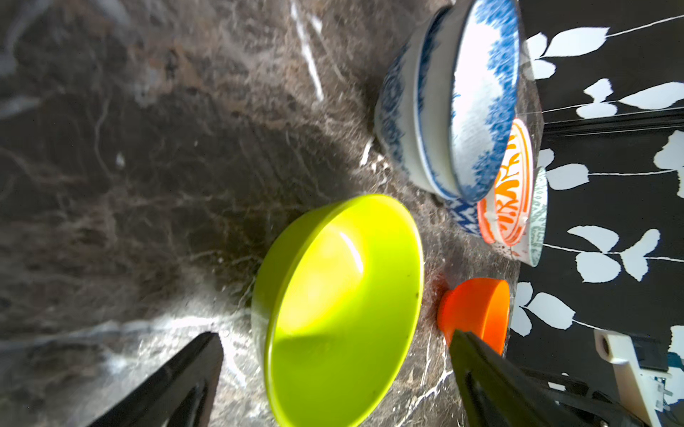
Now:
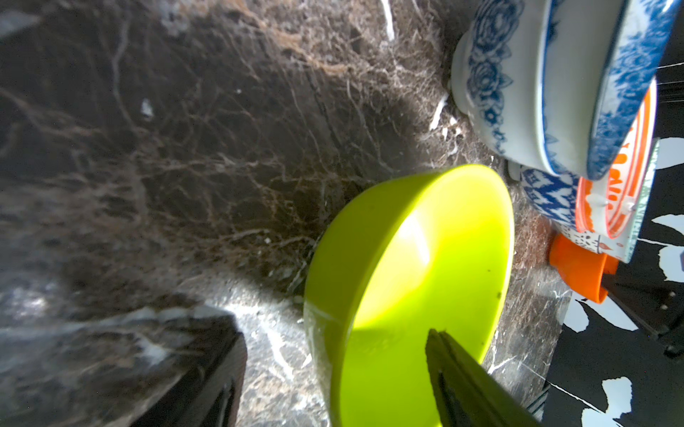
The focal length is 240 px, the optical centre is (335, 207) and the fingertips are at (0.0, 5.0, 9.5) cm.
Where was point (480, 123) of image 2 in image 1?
[393, 161]
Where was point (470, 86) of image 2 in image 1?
[382, 134]
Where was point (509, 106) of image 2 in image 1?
[406, 150]
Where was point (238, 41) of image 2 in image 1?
[195, 108]
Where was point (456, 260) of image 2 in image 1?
[383, 269]
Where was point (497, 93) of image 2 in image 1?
[397, 141]
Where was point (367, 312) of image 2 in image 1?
[310, 319]
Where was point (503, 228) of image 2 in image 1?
[412, 240]
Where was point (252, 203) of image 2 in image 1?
[206, 230]
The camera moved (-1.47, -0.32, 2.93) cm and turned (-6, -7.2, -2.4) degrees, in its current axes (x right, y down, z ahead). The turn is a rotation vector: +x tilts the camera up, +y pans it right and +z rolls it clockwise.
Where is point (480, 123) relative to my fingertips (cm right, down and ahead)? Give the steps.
Match in image 1: (393, 161)
Lens distortion: small
With the camera's turn undone = (393, 161) rotated by (6, 7.2, 2.4) degrees = (431, 135)
Shift in x = 431 - 480 = -49 px
Pixels from centre = 431 - 335 = 96 px
Depth = (focal length · move right - pixels from centre · move ahead) / shift = (240 · (-1.47) - 96 · 2.93) / (-49) = (-352.8 - 281.28) / (-49) = -634.08 / (-49) = 12.9 cm
Right of the camera ≈ 7.8 cm
Down from the camera ≈ -4.2 cm
From the fingertips = (right, down, depth) - fingertips = (7.8, -4.2, 12.9) - (0.0, 5.0, 9.5) = (7.8, -9.2, 3.4) cm
Between the fingers? no
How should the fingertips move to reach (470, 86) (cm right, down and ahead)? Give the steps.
Match in image 1: (382, 134)
Lens distortion: small
With the camera's turn undone = (382, 134) rotated by (6, 7.2, 2.4) degrees = (421, 105)
Shift in x = 421 - 470 = -49 px
Pixels from centre = 421 - 335 = 86 px
Depth = (focal length · move right - pixels from centre · move ahead) / shift = (240 · (-1.47) - 86 · 2.93) / (-49) = (-352.8 - 251.98) / (-49) = -604.78 / (-49) = 12.3 cm
Right of the camera ≈ 6.9 cm
Down from the camera ≈ -5.8 cm
From the fingertips = (right, down, depth) - fingertips = (6.9, -5.8, 12.3) - (0.0, 5.0, 9.5) = (6.9, -10.8, 2.8) cm
Between the fingers? no
